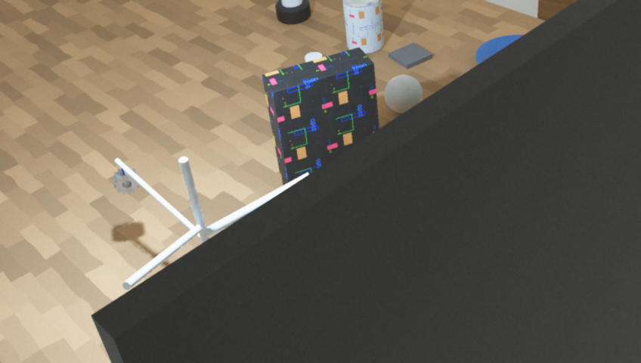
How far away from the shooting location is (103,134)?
1478 mm

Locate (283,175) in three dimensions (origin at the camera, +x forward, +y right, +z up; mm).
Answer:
(1267, -58, 9)

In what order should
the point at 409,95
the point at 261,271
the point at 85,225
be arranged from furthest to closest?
the point at 409,95
the point at 85,225
the point at 261,271

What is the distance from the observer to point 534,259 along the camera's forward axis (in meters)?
0.60

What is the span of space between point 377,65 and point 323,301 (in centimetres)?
116.9

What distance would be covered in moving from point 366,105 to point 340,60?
0.08 m

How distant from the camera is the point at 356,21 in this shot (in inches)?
61.07

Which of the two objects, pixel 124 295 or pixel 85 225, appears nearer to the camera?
pixel 124 295

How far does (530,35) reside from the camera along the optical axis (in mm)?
496

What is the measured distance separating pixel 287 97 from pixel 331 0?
2.326ft

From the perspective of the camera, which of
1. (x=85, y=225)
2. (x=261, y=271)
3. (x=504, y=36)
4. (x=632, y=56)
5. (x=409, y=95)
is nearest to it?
(x=261, y=271)

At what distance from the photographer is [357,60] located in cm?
118.3

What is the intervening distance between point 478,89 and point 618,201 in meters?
0.27

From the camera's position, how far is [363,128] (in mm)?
1233

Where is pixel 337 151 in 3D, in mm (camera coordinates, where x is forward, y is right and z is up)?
(1242, 26, 46)

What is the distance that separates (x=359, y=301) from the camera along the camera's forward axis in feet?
1.50

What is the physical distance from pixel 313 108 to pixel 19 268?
0.51m

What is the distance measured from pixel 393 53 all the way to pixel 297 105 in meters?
0.46

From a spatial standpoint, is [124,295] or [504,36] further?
[504,36]

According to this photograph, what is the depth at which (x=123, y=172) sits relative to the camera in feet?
3.64

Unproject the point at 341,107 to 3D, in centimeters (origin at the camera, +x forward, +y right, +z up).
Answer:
(119.7, 3.1, 11.0)

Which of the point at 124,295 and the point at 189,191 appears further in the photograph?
the point at 189,191

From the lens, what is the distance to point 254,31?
5.662 ft
